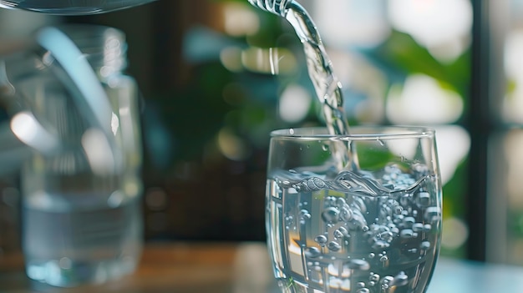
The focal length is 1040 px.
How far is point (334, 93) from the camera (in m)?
0.527
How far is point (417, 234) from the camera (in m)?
0.481
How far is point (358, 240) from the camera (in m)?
0.473
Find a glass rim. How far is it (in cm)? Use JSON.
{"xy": [356, 132], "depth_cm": 53.8}
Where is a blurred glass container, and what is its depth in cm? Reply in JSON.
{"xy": [81, 170], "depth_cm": 64.2}
